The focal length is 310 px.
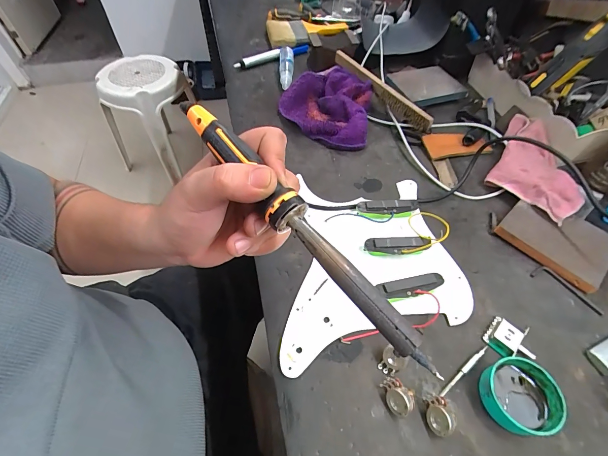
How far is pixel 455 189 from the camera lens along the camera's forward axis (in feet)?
1.469

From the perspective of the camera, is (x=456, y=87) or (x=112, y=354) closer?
(x=112, y=354)

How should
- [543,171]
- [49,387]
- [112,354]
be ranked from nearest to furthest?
[49,387] < [112,354] < [543,171]

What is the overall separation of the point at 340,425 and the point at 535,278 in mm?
289

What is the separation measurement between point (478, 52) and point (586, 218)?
0.369 metres

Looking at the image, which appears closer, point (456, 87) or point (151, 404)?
point (151, 404)

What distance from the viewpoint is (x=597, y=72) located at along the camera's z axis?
0.472m

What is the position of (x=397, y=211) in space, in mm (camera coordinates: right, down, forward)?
(123, -22, 404)

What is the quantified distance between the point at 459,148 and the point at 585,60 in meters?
0.226

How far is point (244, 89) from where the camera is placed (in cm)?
59.0

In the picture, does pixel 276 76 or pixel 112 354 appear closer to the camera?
pixel 112 354

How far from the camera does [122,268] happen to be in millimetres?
334

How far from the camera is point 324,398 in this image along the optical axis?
0.949 feet

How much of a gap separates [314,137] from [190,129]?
1.304 m

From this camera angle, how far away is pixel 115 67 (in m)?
1.211

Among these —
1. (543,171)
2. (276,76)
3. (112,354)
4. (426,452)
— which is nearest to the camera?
(426,452)

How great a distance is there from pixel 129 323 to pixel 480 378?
375 mm

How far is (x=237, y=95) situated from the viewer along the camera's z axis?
2.025 feet

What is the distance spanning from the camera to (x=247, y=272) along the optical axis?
0.604 m

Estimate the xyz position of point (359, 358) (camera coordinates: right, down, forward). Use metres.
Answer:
(0.057, 0.132, 0.310)

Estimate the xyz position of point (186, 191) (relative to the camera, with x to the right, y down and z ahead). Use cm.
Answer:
(-8.4, -2.6, 21.6)

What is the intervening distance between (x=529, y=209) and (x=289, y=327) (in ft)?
1.176

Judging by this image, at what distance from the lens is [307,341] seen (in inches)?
12.51
